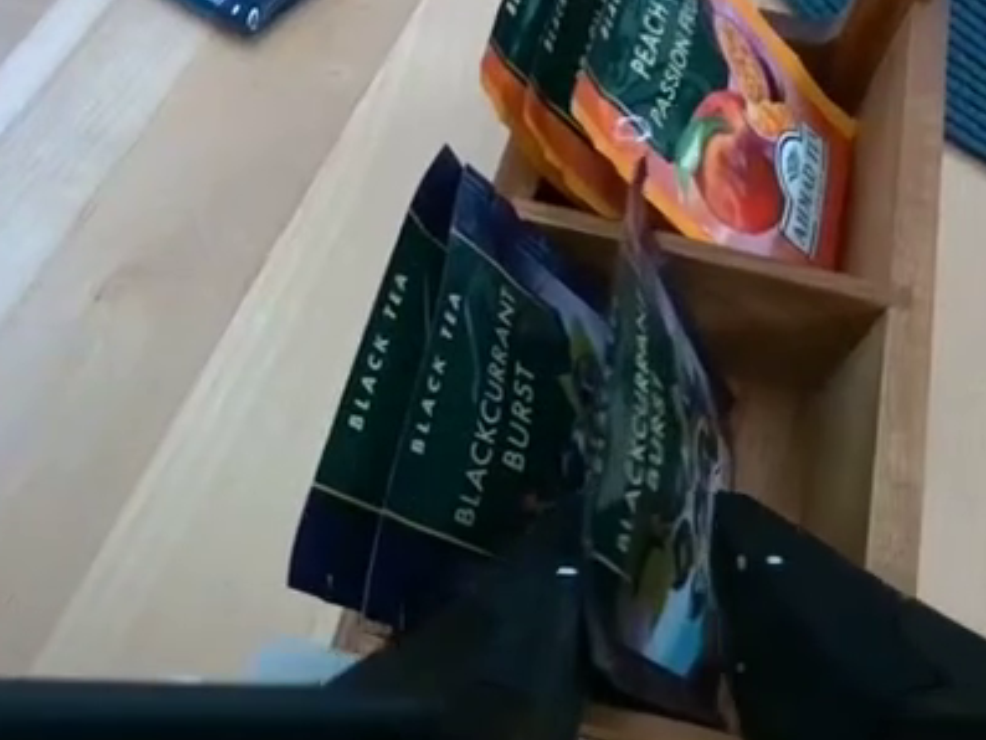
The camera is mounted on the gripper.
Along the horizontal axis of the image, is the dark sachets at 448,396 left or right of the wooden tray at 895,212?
left
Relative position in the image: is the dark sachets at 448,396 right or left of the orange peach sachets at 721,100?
left
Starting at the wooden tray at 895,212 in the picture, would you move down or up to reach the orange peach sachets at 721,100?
up
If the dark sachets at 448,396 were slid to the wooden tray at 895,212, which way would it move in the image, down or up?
up
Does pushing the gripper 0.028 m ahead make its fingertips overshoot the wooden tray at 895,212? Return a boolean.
false
